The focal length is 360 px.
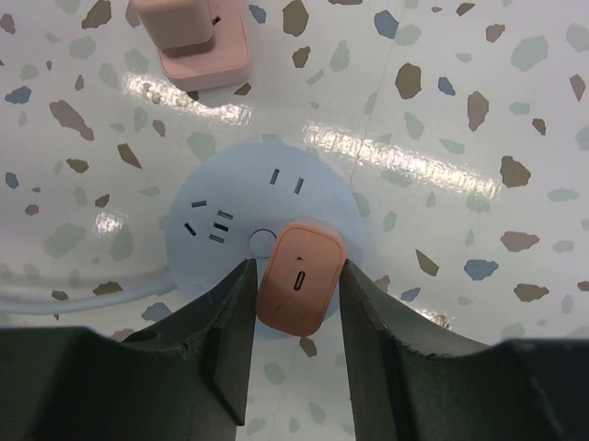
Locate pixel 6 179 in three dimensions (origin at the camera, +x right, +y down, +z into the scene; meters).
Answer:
(-0.175, -0.028, 0.212)

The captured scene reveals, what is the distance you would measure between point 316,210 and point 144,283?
0.111 meters

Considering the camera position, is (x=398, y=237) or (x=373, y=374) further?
(x=398, y=237)

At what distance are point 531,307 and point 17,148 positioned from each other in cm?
31.4

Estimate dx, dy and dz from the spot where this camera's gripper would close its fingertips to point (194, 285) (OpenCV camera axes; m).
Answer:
(-0.058, 0.015, 0.052)

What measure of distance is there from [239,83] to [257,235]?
0.282 feet

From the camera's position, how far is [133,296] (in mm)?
215

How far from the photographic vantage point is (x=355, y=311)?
3.95 inches

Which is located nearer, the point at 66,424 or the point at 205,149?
the point at 66,424

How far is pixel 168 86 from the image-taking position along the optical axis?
20.3 cm

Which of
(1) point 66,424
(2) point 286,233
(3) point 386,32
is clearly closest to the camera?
(1) point 66,424

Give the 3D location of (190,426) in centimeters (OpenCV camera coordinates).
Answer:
(-2.1, 3.8, 6.7)

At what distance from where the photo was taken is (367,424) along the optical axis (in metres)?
0.086

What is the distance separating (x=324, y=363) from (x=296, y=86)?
161mm

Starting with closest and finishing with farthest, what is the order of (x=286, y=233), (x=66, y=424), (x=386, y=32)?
(x=66, y=424) → (x=286, y=233) → (x=386, y=32)

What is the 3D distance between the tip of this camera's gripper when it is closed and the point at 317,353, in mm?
88

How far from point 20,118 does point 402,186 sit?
22.4 centimetres

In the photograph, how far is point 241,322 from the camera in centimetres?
10.6

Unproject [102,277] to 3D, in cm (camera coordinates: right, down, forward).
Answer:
(-11.9, 3.1, 21.5)

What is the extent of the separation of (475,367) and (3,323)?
27.6 cm

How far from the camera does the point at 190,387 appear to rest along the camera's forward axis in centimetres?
6.0

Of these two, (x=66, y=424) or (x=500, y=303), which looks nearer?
(x=66, y=424)

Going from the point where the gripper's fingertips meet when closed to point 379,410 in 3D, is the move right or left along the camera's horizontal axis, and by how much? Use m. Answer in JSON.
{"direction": "right", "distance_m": 0.017}

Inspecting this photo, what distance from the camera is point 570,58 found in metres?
0.193

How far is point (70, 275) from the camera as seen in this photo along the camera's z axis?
0.216 meters

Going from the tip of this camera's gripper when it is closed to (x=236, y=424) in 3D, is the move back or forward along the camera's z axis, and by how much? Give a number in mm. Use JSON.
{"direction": "back", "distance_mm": 47}

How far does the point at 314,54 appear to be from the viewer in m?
0.198
